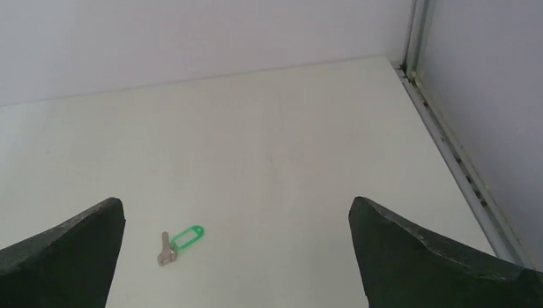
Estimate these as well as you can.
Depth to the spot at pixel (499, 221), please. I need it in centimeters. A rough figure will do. approx. 51 cm
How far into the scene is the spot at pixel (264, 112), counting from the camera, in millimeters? approx. 675 mm
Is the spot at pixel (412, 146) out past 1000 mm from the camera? nope
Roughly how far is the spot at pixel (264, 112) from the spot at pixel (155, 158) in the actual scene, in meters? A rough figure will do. approx. 0.20 m
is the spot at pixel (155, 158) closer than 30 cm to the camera nope
